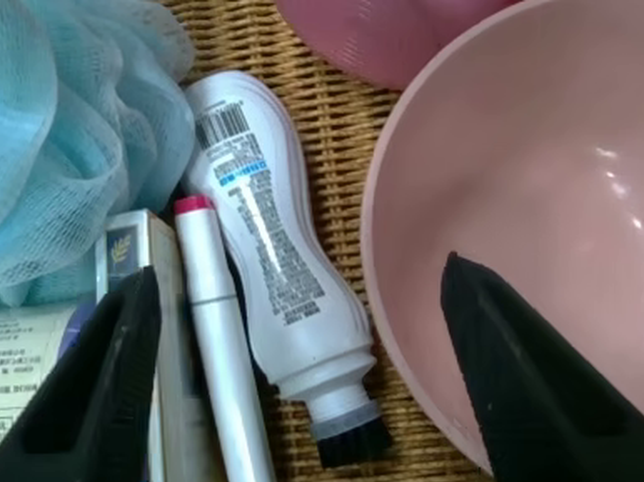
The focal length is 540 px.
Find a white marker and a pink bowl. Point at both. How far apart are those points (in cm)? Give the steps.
White marker: at (209, 282), depth: about 18.5 cm
Pink bowl: at (588, 150), depth: about 19.4 cm
Gap in the image plane: about 14.5 cm
Depth gap = 19.4 - 18.5 = 0.9 cm
Total distance = sqrt(gap in the image plane^2 + depth gap^2) = sqrt(14.5^2 + 0.9^2) = 14.5 cm
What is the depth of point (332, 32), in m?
0.203
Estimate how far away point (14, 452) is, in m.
0.076
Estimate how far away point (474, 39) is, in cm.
15.4
